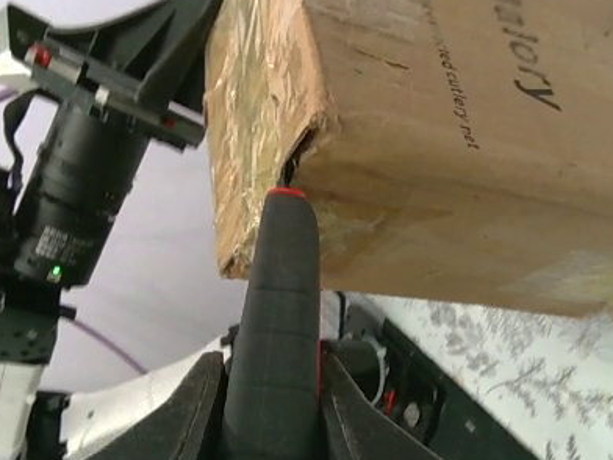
what depth is the spot at (155, 404) at Answer: 0.533 m.
For this image, is the spot at (252, 395) less than 0.2 m away from the camera? Answer: Yes.
Estimate, in the real 3D scene, the distance from the spot at (77, 233) to the spot at (252, 395). Answer: 0.304 m.
Let me check the distance from the spot at (83, 398) to the spot at (455, 97). Answer: 0.483 m.
The spot at (83, 398): more than 0.4 m from the lens or not? Answer: Yes.
